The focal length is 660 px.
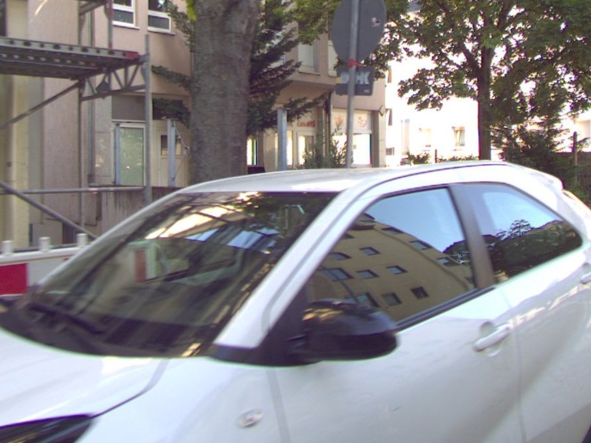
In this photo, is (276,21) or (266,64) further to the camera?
(266,64)

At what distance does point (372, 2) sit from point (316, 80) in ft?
50.9

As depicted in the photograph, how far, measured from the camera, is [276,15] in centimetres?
1570

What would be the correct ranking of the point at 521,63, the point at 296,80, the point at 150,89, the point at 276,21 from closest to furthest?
the point at 150,89, the point at 276,21, the point at 521,63, the point at 296,80

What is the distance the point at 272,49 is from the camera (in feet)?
51.0

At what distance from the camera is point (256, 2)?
19.2 ft

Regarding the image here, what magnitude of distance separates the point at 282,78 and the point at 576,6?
6515 mm

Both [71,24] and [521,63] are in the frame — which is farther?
[521,63]

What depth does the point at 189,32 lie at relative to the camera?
17.3 metres

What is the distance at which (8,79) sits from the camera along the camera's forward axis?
663 centimetres

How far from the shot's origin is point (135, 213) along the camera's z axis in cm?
297

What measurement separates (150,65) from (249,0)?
1.09 meters

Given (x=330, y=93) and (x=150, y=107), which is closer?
(x=150, y=107)

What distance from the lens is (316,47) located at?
65.9 ft

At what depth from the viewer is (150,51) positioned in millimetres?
5651

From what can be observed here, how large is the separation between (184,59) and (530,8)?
29.7 ft

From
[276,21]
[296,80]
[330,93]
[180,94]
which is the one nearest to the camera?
[276,21]

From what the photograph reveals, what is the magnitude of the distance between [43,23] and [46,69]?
1221cm

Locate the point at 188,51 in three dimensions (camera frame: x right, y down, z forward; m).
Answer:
(-2.93, -4.47, 17.57)

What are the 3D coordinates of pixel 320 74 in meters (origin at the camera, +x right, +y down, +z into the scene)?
(0.72, -4.33, 20.08)

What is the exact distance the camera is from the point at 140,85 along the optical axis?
19.0 feet

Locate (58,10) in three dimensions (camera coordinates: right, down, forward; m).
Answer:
(-6.31, -5.36, 16.63)

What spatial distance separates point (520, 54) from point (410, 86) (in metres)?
7.73
